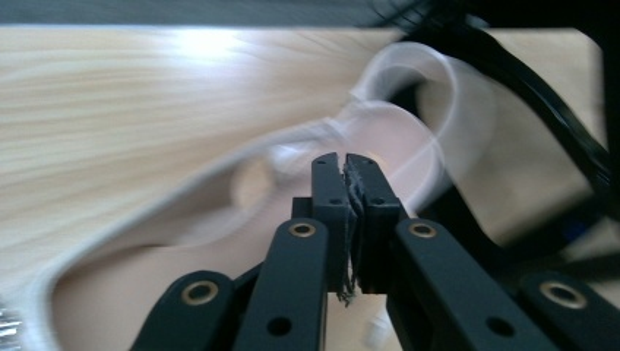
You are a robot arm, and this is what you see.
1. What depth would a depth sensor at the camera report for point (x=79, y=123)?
0.166 metres
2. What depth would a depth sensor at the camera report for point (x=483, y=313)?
0.050 metres
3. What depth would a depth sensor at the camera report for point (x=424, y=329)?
0.066 metres
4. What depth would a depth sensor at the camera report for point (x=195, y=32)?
0.222 metres
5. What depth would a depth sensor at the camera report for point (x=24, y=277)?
0.131 metres
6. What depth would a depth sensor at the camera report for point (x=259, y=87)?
0.222 metres
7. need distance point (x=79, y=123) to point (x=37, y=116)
0.018 metres
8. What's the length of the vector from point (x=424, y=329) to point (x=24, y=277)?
0.157 metres
